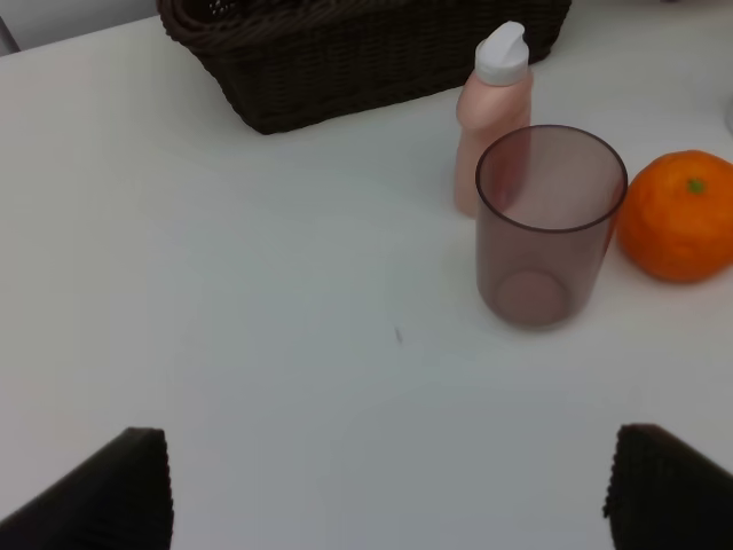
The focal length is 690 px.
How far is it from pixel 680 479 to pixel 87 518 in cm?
7.7

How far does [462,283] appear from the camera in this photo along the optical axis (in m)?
0.422

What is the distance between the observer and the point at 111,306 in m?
0.426

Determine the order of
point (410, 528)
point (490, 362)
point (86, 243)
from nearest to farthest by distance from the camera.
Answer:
1. point (410, 528)
2. point (490, 362)
3. point (86, 243)

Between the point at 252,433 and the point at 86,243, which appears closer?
the point at 252,433

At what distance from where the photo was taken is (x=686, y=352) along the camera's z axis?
0.386 metres

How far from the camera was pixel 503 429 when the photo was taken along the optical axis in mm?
367

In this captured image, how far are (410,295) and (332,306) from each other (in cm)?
4.7

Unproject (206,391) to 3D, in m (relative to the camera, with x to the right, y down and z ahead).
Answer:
(-0.089, 0.067, 0.390)

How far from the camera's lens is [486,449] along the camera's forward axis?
361 mm

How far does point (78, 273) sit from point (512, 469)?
28.8 cm

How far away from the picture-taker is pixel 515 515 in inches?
13.43

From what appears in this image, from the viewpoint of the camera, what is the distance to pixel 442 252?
436mm

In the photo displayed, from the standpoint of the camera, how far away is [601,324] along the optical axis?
40.0cm

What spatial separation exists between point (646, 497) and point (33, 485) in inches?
13.63

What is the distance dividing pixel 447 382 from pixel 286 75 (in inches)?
9.02

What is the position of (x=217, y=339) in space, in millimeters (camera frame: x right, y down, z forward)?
(-87, 40, 409)

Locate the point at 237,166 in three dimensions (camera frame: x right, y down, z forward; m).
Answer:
(-0.089, -0.073, 0.489)

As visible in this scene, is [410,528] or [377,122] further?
[377,122]

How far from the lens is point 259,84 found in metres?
0.464

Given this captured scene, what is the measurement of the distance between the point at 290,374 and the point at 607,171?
200mm

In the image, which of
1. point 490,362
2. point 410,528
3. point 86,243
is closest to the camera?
point 410,528

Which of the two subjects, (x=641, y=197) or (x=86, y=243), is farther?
(x=86, y=243)
